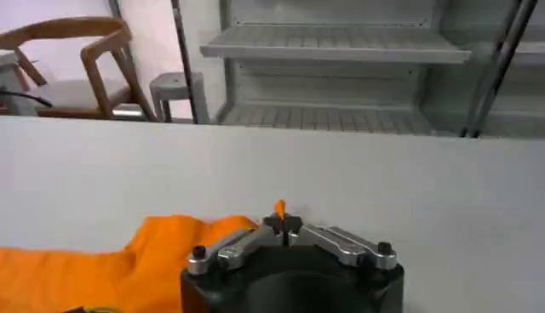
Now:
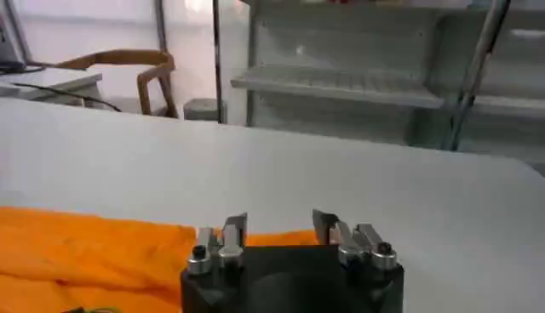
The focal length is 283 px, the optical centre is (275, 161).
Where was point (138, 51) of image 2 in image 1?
[83, 19]
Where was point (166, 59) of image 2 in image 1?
[119, 26]
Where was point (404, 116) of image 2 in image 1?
[413, 74]
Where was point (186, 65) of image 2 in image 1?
[147, 32]
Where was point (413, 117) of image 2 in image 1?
[425, 75]
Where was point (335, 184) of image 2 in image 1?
[407, 256]
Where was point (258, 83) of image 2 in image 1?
[235, 49]
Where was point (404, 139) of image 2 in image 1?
[413, 103]
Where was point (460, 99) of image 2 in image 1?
[498, 50]
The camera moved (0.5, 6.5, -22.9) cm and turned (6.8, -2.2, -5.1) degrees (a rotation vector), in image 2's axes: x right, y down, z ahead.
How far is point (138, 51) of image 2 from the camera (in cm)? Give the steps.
In image 1: (83, 19)
Lens distortion: small
Without the rotation = (83, 19) rotated by (-6.8, 2.2, 5.1) degrees = (119, 47)
Shift in x = 119 − 138 = -19 px
Pixels from centre = 119 − 275 = -156 px
Depth = (focal length × move right − pixels from centre × move ahead) ÷ shift = (283 × 0.5 − (-156) × (-22.9)) ÷ (-19) = (141.5 − 3572.4) ÷ (-19) = -3430.9 ÷ (-19) = 180.6 cm
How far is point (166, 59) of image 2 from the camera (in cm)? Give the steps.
In image 1: (119, 26)
Lens distortion: small
Without the rotation = (119, 26) rotated by (-6.8, 2.2, 5.1) degrees = (150, 56)
Shift in x = 150 − 166 = -16 px
Pixels from centre = 150 − 275 = -125 px
Depth = (focal length × move right − pixels from centre × move ahead) ÷ shift = (283 × 0.5 − (-125) × (-22.9)) ÷ (-16) = (141.5 − 2862.5) ÷ (-16) = -2721 ÷ (-16) = 170.1 cm
